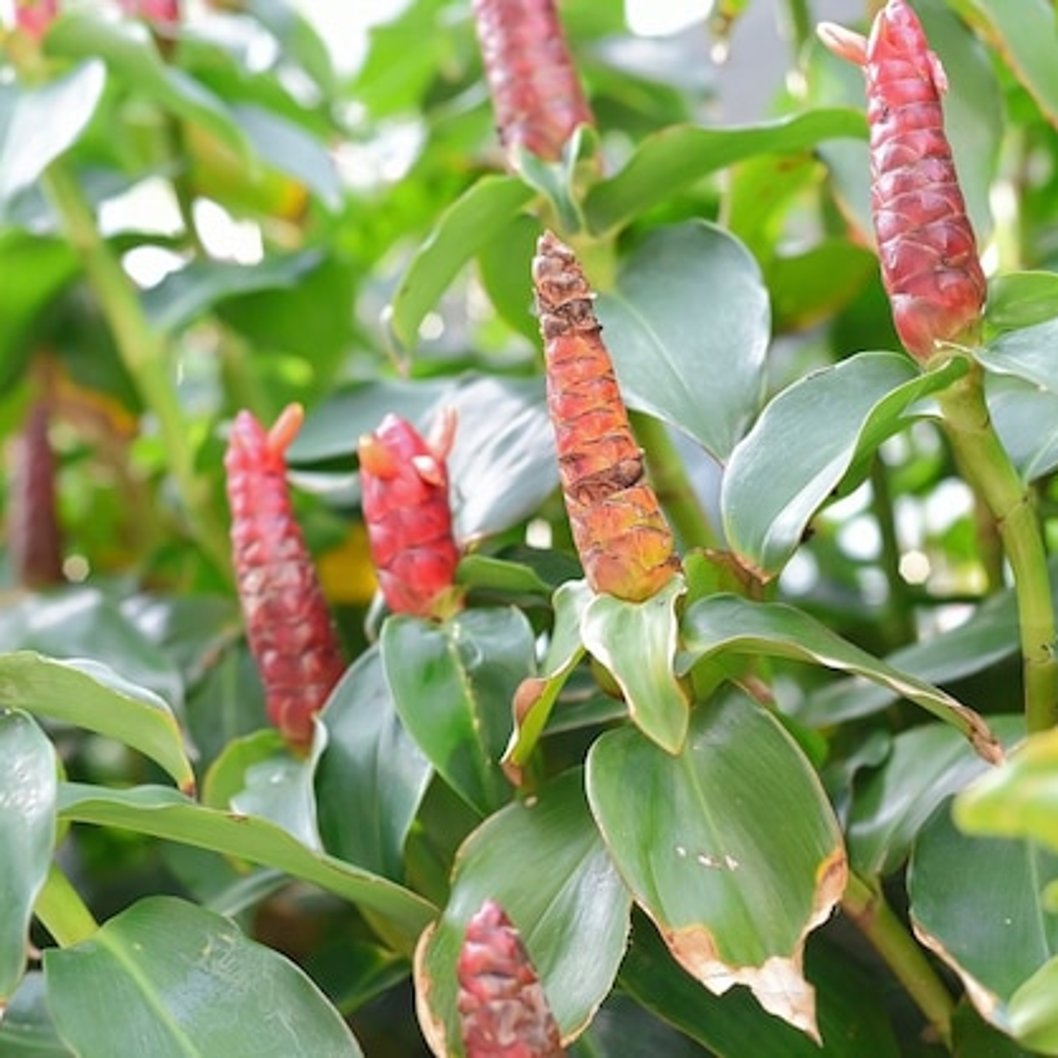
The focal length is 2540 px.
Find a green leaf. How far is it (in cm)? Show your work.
Position in the image: (241, 844)
Edge pixels: (64, 788), (434, 914)
Apparent size = √((434 − 64)² + (914 − 788)²) = 391 px
Real size ≈ 10.4 cm
Depth = focal length × real size / apparent size = 2540 × 10.4 / 391 = 67.6 cm
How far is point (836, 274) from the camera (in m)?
0.998
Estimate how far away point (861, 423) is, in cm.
65.2
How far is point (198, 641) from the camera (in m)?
0.962
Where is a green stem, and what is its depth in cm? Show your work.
Position in the image: (1013, 537)
Edge pixels: (965, 378), (1056, 722)
Apparent size = √((1056 − 965)² + (722 − 378)²) = 356 px
Real size ≈ 9.7 cm
Depth = focal length × real size / apparent size = 2540 × 9.7 / 356 = 69.2 cm
